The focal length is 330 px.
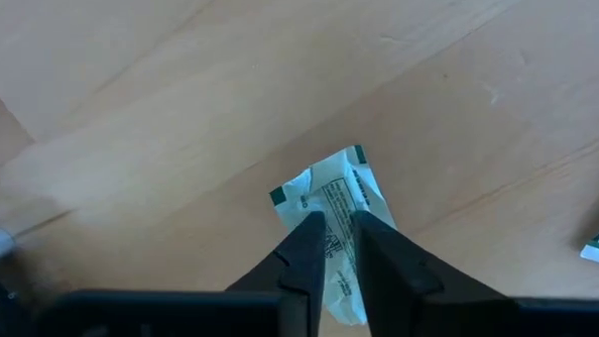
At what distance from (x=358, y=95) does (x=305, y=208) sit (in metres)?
0.033

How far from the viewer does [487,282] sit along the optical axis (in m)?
0.103

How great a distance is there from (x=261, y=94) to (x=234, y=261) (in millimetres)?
52

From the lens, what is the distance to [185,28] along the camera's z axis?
84 mm

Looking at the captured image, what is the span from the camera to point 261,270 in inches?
2.58

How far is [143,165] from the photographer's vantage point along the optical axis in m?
0.094

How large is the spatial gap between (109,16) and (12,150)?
0.049 meters

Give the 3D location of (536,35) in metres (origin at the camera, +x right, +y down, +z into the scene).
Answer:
(0.061, -0.034, 0.083)

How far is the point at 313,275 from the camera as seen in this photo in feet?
0.216

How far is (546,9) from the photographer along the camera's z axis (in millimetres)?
82

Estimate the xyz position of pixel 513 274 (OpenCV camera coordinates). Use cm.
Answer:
(6.7, 3.3, 10.2)

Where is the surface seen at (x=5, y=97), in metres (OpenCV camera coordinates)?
(-0.081, -0.020, 0.089)

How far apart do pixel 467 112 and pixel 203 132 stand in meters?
0.073

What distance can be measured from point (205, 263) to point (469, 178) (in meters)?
0.083

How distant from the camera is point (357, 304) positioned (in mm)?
93

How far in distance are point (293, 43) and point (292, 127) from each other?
0.022 meters

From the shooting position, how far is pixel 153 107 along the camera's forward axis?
89 millimetres

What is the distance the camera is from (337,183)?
0.085m
